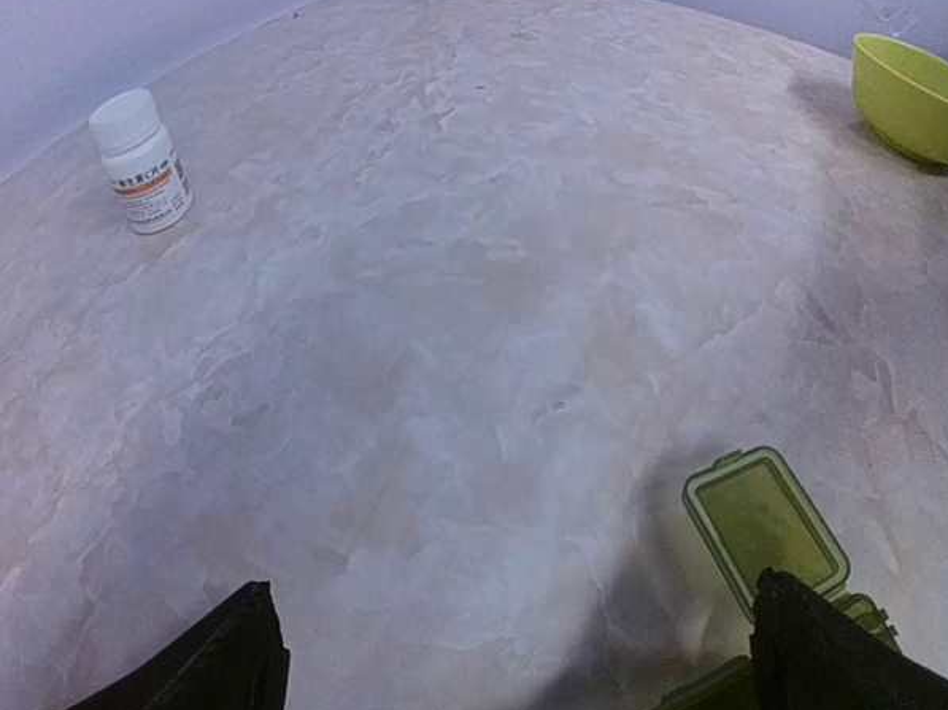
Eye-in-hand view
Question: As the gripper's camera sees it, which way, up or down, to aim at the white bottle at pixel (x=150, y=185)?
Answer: up

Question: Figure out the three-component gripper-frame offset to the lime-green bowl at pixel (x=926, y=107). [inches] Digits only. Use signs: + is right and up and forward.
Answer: (9, 4, 8)

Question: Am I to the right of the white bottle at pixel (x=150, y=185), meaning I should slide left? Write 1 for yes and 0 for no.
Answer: 1

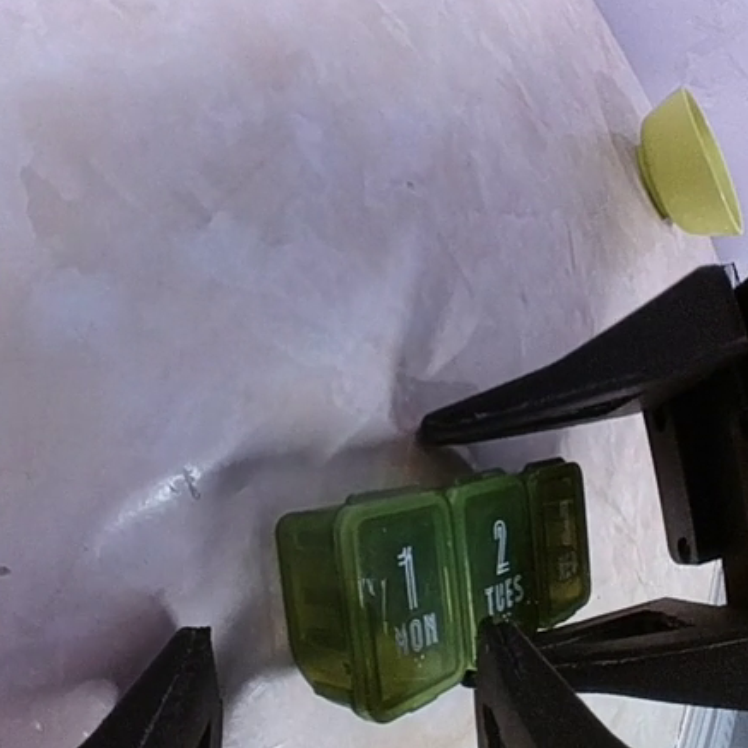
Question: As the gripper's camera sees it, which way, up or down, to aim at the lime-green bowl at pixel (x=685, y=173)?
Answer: up

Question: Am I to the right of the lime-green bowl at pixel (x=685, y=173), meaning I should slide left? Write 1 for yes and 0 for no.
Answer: 0

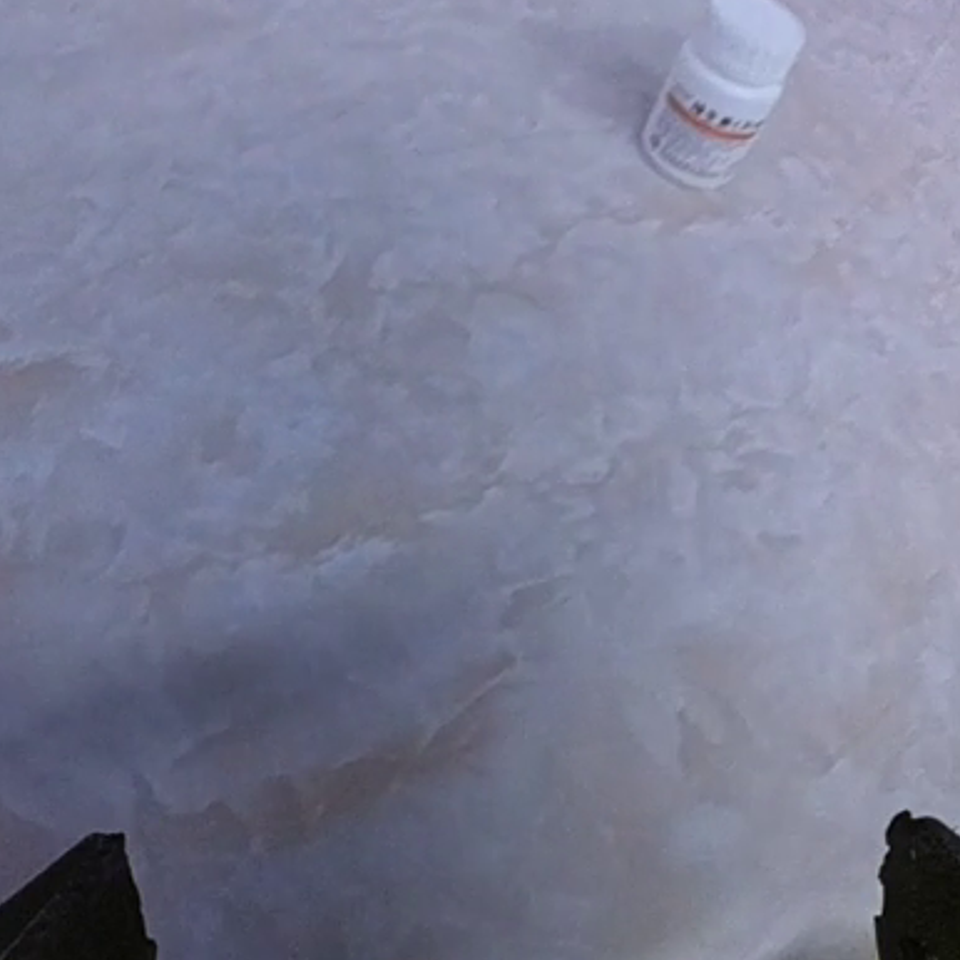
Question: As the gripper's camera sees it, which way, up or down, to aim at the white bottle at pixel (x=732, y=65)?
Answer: up

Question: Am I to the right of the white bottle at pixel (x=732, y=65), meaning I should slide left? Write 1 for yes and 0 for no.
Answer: 0

